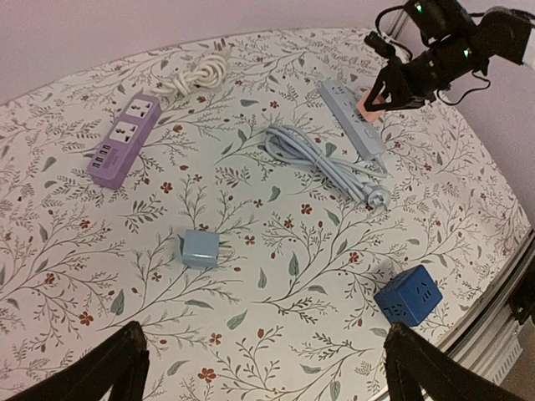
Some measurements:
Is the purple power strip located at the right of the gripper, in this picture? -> No.
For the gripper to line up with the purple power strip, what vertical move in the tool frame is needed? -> Just 0.005m up.
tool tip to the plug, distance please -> It measures 0.437m.
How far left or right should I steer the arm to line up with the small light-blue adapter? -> Should be 0.076m to the left.
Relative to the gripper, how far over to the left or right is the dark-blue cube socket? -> Maybe 0.173m to the right.
